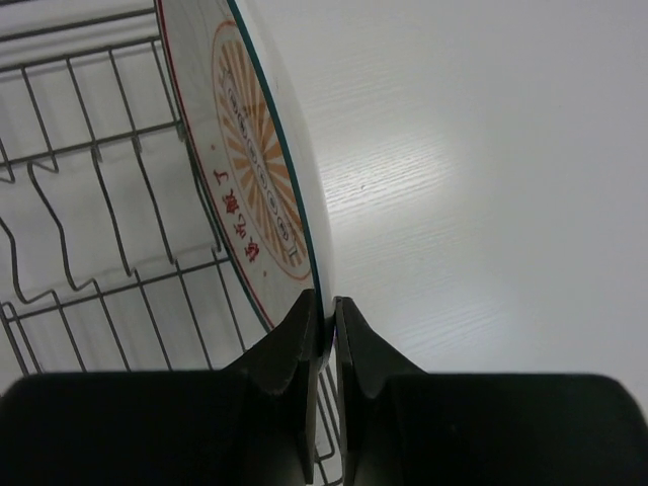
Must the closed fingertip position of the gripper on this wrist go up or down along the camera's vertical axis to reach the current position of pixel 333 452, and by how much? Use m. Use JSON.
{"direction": "down", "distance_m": 0.164}

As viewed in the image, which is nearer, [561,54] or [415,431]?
[415,431]

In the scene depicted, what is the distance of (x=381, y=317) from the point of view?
0.358 metres

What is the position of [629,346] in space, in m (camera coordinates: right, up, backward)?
(0.306, -0.102, -0.405)

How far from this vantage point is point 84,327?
1.044 ft

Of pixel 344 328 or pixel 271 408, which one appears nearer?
pixel 271 408

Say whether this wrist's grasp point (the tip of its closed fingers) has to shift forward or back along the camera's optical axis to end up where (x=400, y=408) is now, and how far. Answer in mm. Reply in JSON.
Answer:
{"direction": "back", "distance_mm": 106}

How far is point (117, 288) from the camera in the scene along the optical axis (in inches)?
12.47

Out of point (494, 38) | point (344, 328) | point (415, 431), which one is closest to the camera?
point (415, 431)

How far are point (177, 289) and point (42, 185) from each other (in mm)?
127

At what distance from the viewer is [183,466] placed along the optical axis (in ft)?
0.099

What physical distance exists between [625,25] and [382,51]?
9.10 inches

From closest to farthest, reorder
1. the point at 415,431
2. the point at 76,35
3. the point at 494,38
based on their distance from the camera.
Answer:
the point at 415,431, the point at 76,35, the point at 494,38

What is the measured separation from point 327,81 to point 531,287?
0.870 ft

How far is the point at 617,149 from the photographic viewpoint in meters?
0.373

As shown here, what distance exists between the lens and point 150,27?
0.298 metres

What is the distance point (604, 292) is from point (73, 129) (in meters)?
0.494

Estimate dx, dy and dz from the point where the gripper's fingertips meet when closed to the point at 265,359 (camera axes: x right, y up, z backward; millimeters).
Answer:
(-11, -3, 63)

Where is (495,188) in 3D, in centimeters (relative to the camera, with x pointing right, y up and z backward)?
(14.9, 5.4, -35.9)

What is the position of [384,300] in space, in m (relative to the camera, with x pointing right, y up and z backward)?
(0.047, -0.047, -0.356)

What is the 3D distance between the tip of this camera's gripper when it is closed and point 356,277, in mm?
202

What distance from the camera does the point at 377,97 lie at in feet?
1.092

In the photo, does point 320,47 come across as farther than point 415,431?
Yes

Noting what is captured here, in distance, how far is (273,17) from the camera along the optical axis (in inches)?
12.30

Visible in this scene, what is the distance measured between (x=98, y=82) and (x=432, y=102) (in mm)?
266

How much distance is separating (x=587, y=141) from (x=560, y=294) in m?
0.146

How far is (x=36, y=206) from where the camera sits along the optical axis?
30.1 centimetres
